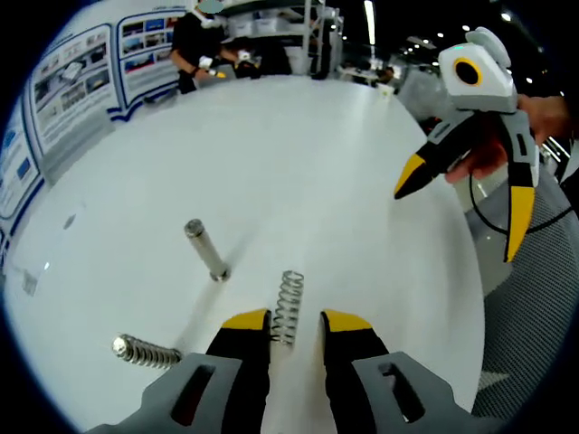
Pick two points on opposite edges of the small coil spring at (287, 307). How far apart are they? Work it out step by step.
True span ≈ 1.6 cm
Edge pixels: (276, 305), (299, 309)
Span in the image = sqrt((299 - 276)^2 + (309 - 305)^2) = 23 px
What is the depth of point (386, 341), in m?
0.104
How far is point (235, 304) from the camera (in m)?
0.123
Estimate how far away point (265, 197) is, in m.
0.196
